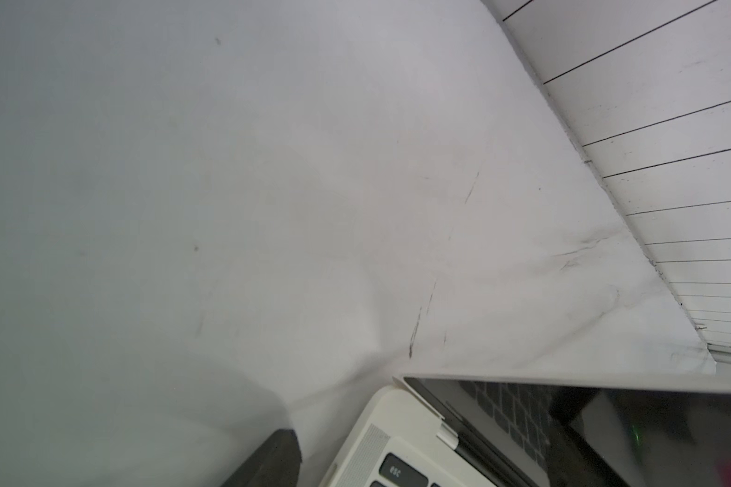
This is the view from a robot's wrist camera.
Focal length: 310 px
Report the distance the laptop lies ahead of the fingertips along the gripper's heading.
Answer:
1.6 centimeters.
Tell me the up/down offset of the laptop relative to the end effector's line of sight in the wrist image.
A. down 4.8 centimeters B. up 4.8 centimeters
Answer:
A
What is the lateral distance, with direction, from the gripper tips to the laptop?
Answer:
Right 1.6 centimeters.
